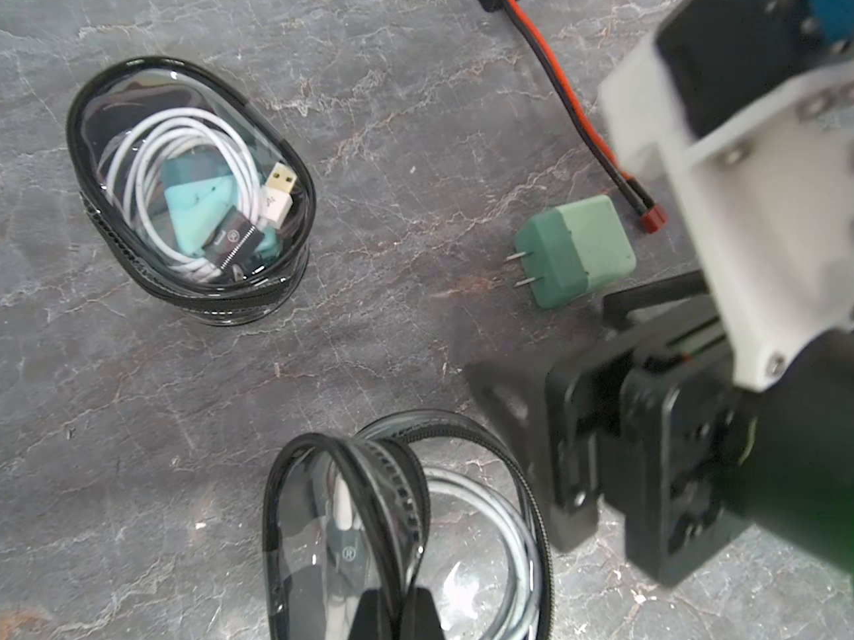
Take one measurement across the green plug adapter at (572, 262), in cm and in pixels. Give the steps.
Actual size ≈ 4.2 cm
Edges: (550, 209), (585, 293)
Size in pixels = √((585 − 550)² + (293 − 209)²) = 91 px
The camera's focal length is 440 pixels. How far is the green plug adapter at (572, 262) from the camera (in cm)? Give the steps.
Depth = focal length × actual size / size in pixels = 440 × 4.2 / 91 = 20.3 cm
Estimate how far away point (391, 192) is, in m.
0.231
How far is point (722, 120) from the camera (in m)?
0.106
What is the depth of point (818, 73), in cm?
9.7
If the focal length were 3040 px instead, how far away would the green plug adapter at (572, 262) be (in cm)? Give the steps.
Depth = focal length × actual size / size in pixels = 3040 × 4.2 / 91 = 140.3 cm
